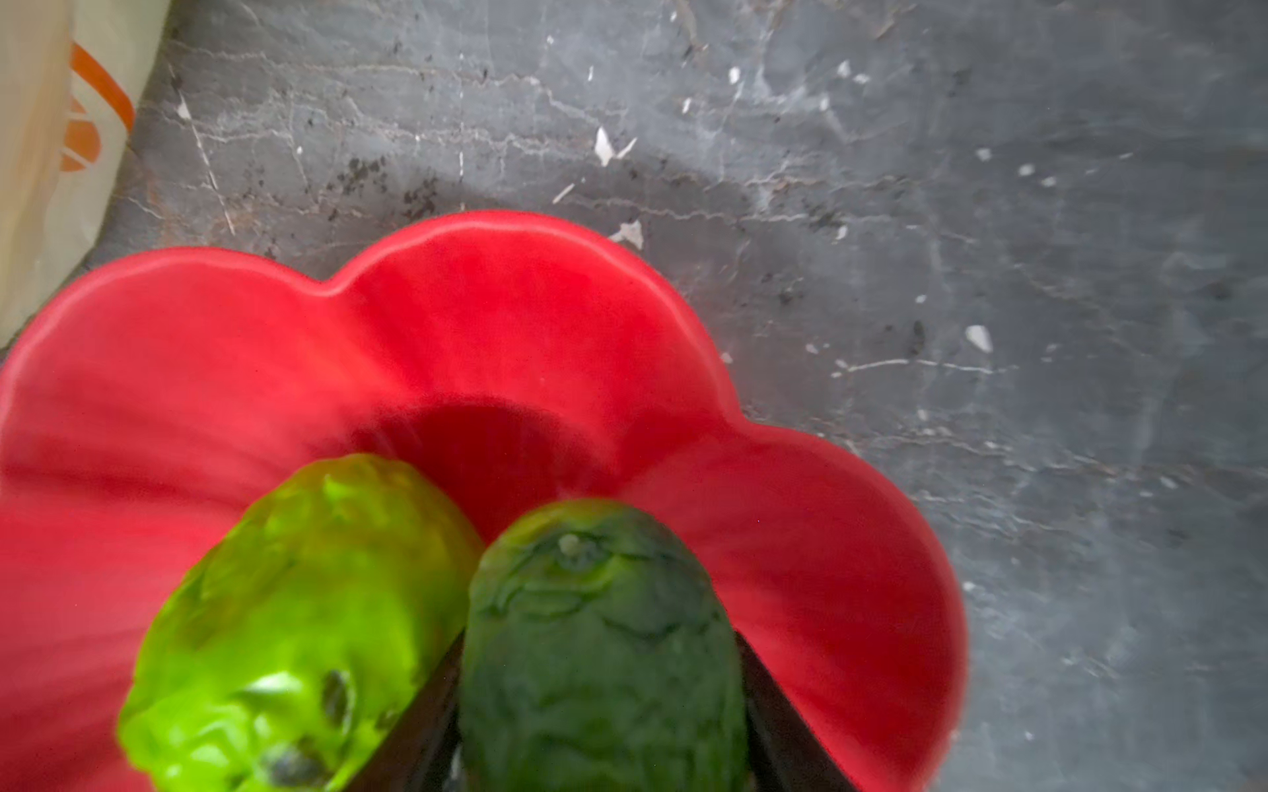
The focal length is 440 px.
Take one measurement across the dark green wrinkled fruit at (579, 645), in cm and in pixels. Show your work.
True span ≈ 4.5 cm
Edges: (465, 645), (736, 645)
Span in pixels = 736 - 465 = 271 px
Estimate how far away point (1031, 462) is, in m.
0.141
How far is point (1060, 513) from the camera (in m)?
0.142
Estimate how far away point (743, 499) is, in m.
0.110
